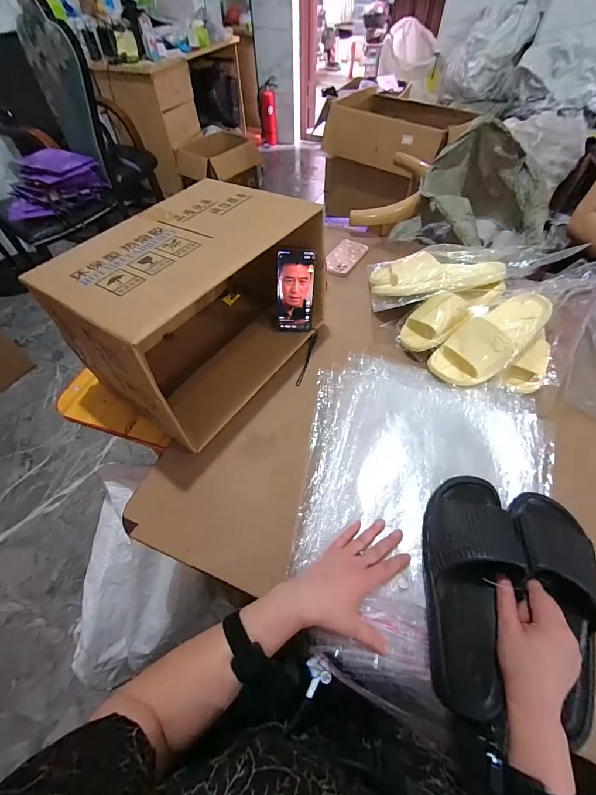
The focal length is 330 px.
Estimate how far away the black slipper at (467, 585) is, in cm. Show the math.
Edges: (468, 477), (484, 725)
Real size parallel to the image plane ≈ 32.7 cm
Apparent size = √((484 - 468)² + (725 - 477)²) = 249 px
Distance = focal length · real size / apparent size = 330 · 32.7 / 249 = 43.3 cm
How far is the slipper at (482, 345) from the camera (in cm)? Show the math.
Edges: (443, 381), (543, 296)
Real size parallel to the image plane ≈ 25.2 cm
Apparent size = √((543 - 443)² + (381 - 296)²) = 131 px
Distance = focal length · real size / apparent size = 330 · 25.2 / 131 = 63.5 cm
